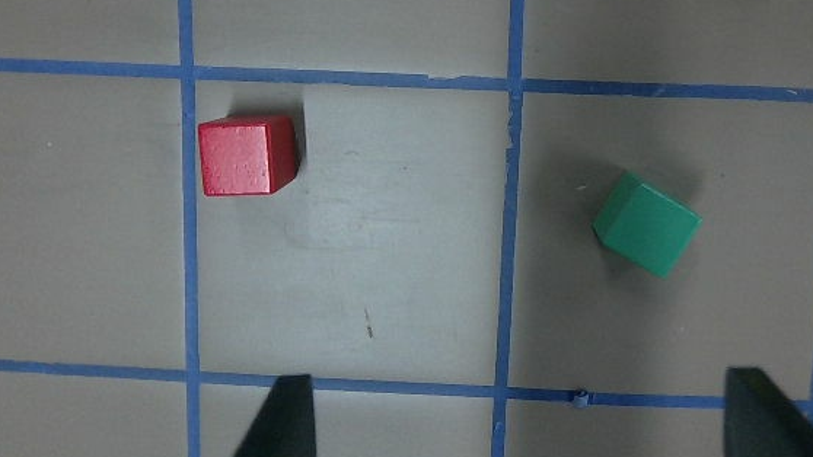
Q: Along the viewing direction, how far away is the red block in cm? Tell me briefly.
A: Estimated at 44.5 centimeters.
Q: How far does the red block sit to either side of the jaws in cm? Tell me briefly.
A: Roughly 15.3 centimeters left for the red block.
